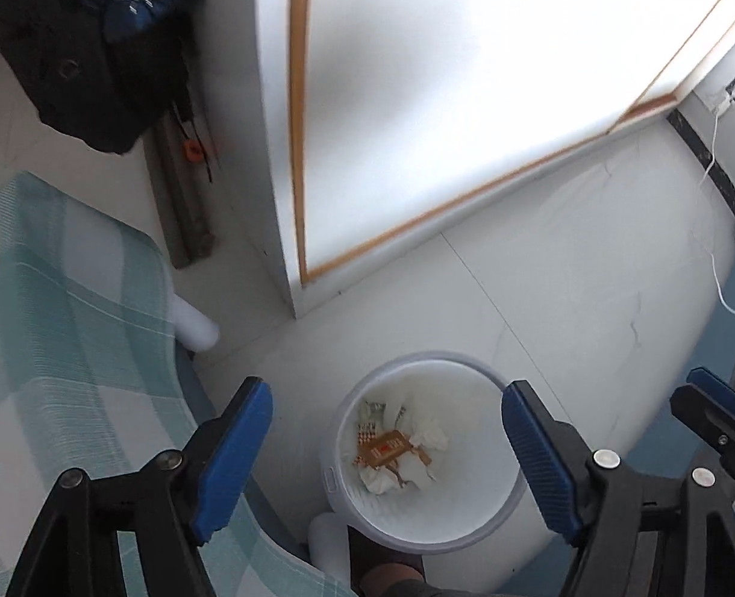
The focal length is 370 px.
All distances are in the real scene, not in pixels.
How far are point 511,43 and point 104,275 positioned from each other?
370mm

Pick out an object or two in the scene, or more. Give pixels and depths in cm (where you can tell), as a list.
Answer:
- checked cushion (42,315)
- bin (491,520): 30.0 cm
- pale floor (566,273): 67.6 cm

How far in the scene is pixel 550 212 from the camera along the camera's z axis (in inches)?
28.32

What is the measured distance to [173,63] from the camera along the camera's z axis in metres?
0.253

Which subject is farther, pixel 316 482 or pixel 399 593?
pixel 316 482

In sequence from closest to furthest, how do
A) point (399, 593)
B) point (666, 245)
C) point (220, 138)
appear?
point (399, 593)
point (220, 138)
point (666, 245)

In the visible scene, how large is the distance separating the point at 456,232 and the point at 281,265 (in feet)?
1.221

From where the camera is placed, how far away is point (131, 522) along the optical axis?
58 millimetres

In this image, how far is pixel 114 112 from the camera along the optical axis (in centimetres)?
24.5

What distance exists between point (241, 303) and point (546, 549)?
0.674m

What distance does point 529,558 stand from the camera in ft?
1.588

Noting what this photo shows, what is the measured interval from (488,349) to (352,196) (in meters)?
0.383

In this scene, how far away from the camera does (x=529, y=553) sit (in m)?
0.488

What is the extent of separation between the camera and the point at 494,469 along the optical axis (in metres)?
0.364

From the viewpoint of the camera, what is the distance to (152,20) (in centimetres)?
16.1

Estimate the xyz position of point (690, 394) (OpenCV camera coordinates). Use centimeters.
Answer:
(15.9, 4.9, 12.8)

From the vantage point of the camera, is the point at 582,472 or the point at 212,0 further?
the point at 212,0

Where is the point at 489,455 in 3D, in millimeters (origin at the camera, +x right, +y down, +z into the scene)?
(137, 180, 381)
